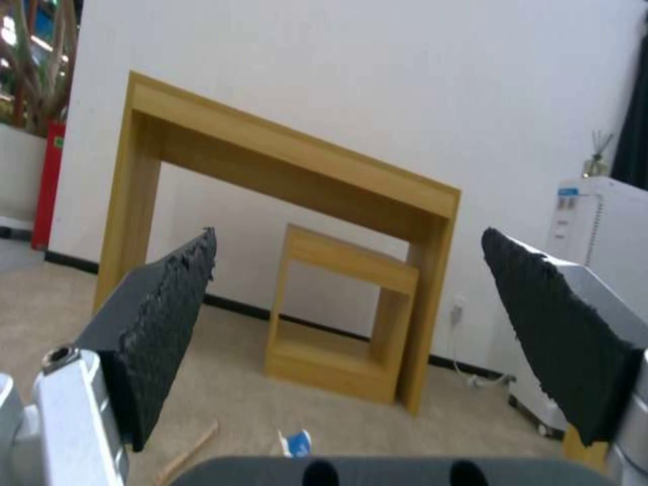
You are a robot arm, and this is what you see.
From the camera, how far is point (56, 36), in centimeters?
200
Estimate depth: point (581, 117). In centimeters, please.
214
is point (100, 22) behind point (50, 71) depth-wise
No
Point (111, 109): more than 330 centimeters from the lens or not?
No
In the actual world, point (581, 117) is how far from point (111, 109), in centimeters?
287
